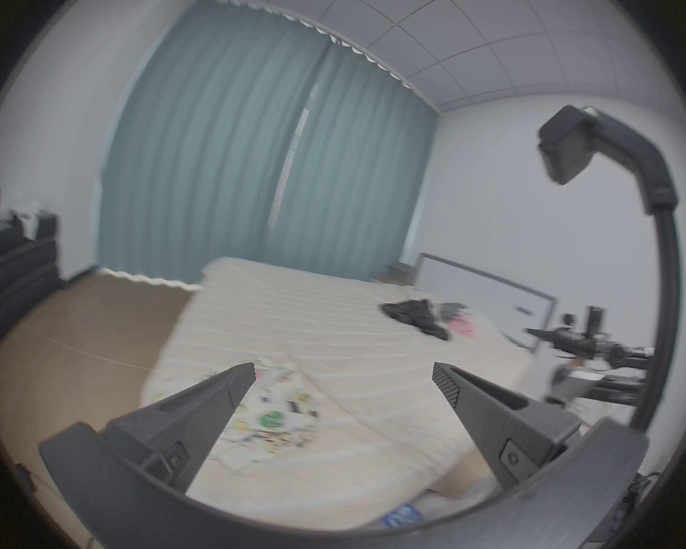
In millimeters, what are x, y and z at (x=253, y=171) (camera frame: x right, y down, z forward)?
(-766, -878, 1411)

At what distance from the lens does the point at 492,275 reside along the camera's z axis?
140.1cm

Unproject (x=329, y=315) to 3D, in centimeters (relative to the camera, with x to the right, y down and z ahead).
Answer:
(-6.5, 19.3, 88.1)

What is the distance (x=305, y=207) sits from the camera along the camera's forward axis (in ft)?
5.568

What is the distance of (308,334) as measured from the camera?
66.5cm

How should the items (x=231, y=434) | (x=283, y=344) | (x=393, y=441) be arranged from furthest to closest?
(x=283, y=344) → (x=393, y=441) → (x=231, y=434)

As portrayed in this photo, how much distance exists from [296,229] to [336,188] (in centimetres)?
56.0

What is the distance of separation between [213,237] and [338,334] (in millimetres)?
1441

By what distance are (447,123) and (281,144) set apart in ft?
7.219

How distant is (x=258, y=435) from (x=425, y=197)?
2644 mm

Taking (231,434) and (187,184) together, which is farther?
(187,184)

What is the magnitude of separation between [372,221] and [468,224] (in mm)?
1024

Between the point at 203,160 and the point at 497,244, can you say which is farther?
the point at 497,244

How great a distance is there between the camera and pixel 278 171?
149.2cm

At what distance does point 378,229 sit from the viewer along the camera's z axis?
214.9 cm

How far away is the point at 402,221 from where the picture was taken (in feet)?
7.411

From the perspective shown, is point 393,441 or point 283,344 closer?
point 393,441

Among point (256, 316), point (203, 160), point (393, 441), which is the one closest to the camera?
point (393, 441)

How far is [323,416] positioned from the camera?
34.9 cm

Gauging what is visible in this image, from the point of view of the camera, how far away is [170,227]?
1.254 m

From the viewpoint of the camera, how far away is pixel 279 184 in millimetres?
1535

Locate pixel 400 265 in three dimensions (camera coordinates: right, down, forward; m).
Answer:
(0.738, -0.117, 2.393)

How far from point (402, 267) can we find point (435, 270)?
0.474 metres
